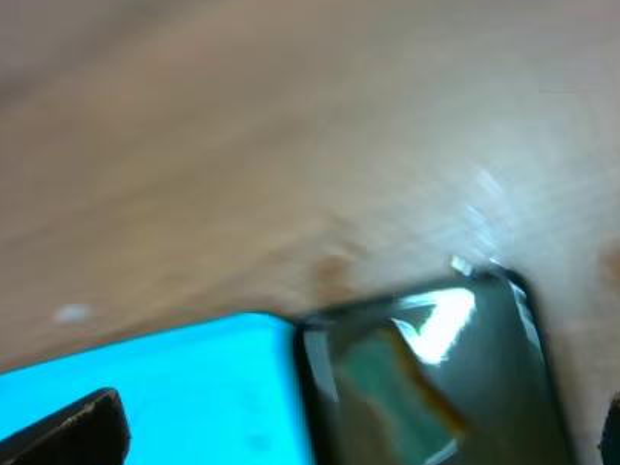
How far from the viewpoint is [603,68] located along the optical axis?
320 mm

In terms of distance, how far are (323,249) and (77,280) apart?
268mm

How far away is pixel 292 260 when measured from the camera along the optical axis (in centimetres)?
41.8

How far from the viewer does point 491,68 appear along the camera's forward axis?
0.353 m

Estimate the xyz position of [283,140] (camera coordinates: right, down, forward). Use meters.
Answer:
(-0.021, -0.078, 0.426)

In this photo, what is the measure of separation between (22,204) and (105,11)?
0.220 meters

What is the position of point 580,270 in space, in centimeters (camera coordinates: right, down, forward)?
(18.5, 2.6, 32.2)

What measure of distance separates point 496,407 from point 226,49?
37.0 centimetres

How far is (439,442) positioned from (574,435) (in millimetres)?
93

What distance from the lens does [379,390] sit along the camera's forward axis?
376mm

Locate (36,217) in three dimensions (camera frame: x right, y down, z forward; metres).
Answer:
(-0.283, -0.016, 0.548)

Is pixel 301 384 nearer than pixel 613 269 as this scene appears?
No

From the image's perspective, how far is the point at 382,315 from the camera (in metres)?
0.377

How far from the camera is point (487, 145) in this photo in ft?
1.156

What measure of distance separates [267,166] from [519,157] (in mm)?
205

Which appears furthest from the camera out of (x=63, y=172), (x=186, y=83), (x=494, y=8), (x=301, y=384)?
(x=63, y=172)

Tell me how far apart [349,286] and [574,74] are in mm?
226

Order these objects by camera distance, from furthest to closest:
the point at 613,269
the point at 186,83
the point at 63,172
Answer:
1. the point at 63,172
2. the point at 186,83
3. the point at 613,269

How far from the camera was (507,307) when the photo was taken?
33.7cm

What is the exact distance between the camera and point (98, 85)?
0.517 meters

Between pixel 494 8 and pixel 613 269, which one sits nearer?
pixel 613 269

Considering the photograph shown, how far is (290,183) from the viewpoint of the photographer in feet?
1.380

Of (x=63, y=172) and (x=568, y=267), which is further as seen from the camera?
(x=63, y=172)
